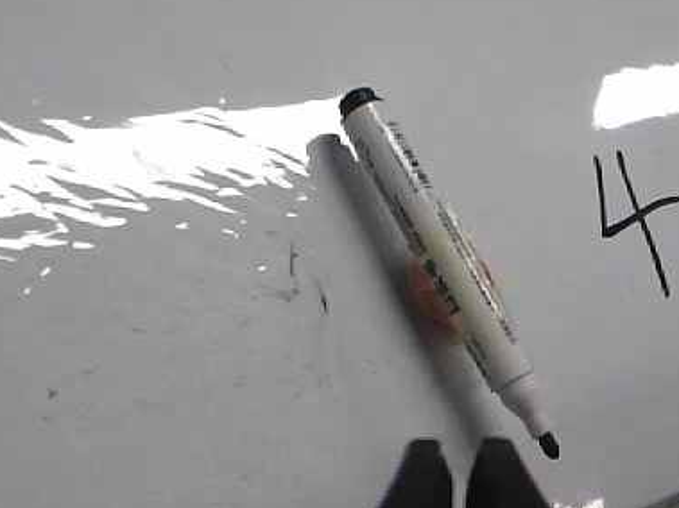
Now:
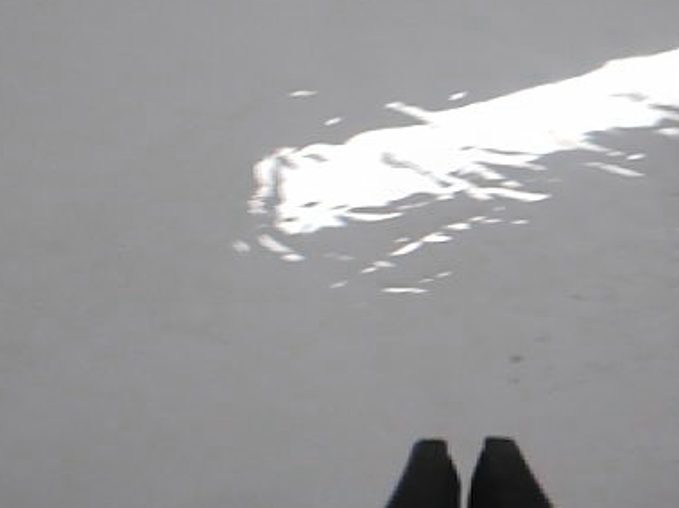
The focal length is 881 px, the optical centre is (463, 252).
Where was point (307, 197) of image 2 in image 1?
out of view
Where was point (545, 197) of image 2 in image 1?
[120, 223]
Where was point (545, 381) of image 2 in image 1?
[91, 416]
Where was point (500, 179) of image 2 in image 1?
[70, 199]
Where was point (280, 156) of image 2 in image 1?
out of view
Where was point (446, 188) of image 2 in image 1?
[3, 202]
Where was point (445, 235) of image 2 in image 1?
out of view
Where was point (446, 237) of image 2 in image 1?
out of view
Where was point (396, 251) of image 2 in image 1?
out of view
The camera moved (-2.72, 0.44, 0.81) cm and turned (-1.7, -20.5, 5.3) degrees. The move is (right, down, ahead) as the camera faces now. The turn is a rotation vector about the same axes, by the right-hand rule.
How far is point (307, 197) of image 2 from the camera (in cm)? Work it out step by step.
Same point in image 1: out of view, so can't triangulate
Depth by eye ≈ 24.3 cm
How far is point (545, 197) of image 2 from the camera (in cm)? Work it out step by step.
Same point in image 1: (120, 223)
Lens distortion: small
With the camera's turn undone = (120, 223) rotated by (1.7, 20.5, -5.3) degrees = (448, 215)
Parallax in x = 448 − 545 = -97 px
Pixels from centre = 448 − 463 = -15 px
Depth = (focal length × move right − pixels from centre × move ahead) ÷ parallax = (881 × (-2.72) − (-15) × 0.81) ÷ (-97) = (-2396.32 − (-12.15)) ÷ (-97) = -2384.17 ÷ (-97) = 24.6 cm
